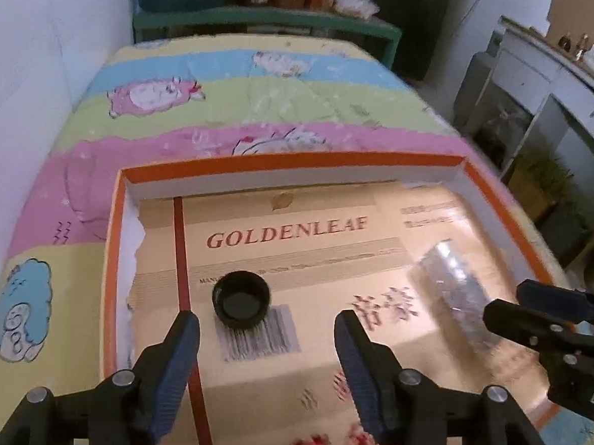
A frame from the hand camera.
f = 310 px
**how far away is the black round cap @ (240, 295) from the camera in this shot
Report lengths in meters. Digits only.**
0.163

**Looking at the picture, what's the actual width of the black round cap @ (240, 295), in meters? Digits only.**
0.030

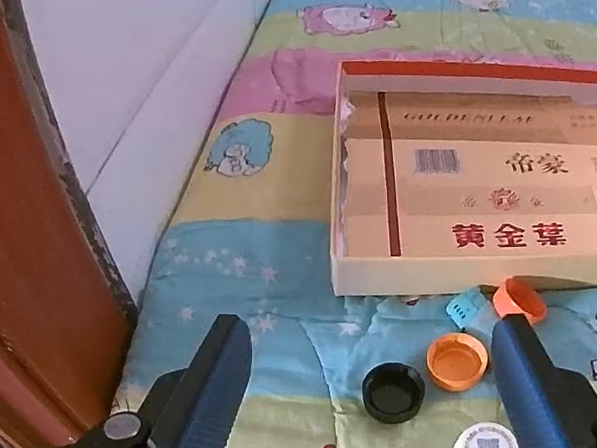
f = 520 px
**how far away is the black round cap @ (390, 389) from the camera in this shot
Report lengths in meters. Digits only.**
0.240

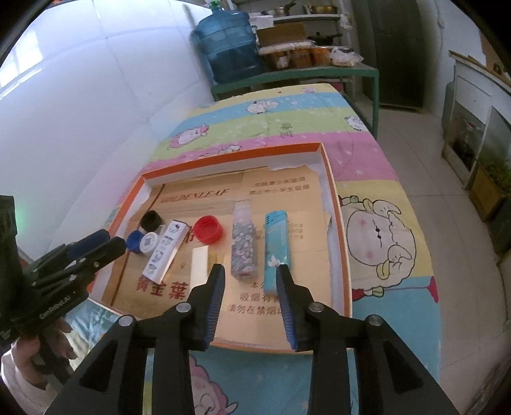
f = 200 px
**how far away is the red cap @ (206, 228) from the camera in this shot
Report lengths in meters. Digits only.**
0.213

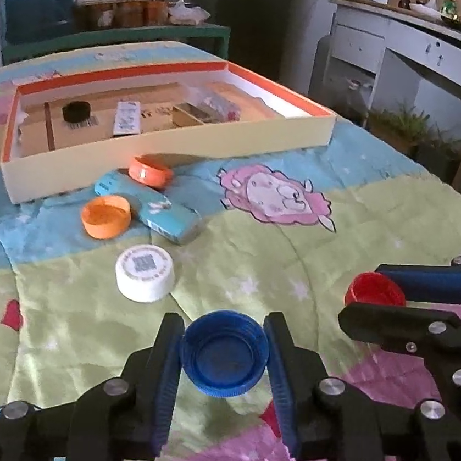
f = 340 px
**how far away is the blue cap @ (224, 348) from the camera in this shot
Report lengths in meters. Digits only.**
0.119

